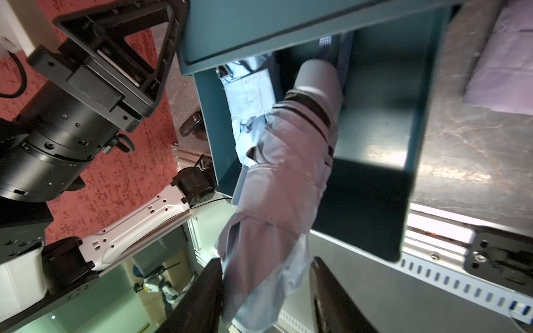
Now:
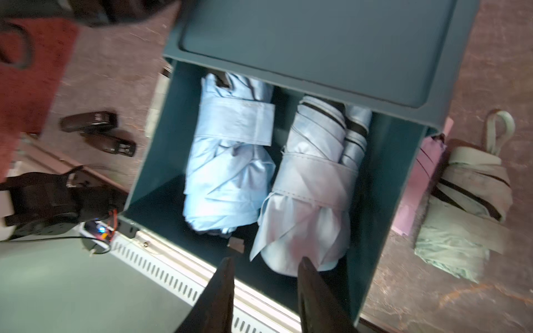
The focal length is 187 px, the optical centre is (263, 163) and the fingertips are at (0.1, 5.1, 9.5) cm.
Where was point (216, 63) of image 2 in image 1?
[211, 62]
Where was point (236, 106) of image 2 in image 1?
[239, 87]
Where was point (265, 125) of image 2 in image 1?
[265, 93]
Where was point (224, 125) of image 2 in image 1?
[238, 106]
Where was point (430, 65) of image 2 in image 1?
out of view
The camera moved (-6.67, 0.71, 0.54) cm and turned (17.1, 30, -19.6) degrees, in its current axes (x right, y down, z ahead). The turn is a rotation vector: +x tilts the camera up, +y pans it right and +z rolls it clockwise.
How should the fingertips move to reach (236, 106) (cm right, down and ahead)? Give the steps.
Same point in image 1: (239, 87)
Lens distortion: small
Without the rotation = (239, 87) rotated by (-17.1, -30, 19.6) degrees = (153, 117)
Parallax in x = 153 - 236 = -83 px
Pixels from centre = 153 - 263 = -110 px
Depth = (focal length * move right - pixels from centre * move ahead) / parallax = (187 * (-6.67) - (-110) * 0.54) / (-83) = (-1247.29 - (-59.4)) / (-83) = -1187.89 / (-83) = 14.3 cm
Right of the camera ~ -2.0 cm
Down from the camera ~ -4.0 cm
From the fingertips = (right, down, depth) - fingertips = (-2.0, -4.0, 14.3) - (0.1, 5.1, 9.5) = (-2.1, -9.1, 4.8) cm
If I closed now, would that point be between the fingertips? no
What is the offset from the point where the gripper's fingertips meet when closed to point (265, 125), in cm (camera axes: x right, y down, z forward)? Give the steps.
Same point in image 1: (265, 93)
Lens distortion: small
Without the rotation = (265, 93) rotated by (-17.1, -30, 19.6) degrees = (179, 135)
Parallax in x = 179 - 265 = -86 px
Pixels from centre = 179 - 263 = -84 px
Depth = (focal length * move right - pixels from centre * move ahead) / parallax = (187 * (-6.67) - (-84) * 0.54) / (-86) = (-1247.29 - (-45.36)) / (-86) = -1201.93 / (-86) = 14.0 cm
Right of the camera ~ 0.2 cm
Down from the camera ~ -2.6 cm
From the fingertips = (right, down, depth) - fingertips = (0.2, -2.6, 14.0) - (0.1, 5.1, 9.5) = (0.1, -7.7, 4.5) cm
If I closed now, would that point be between the fingertips? no
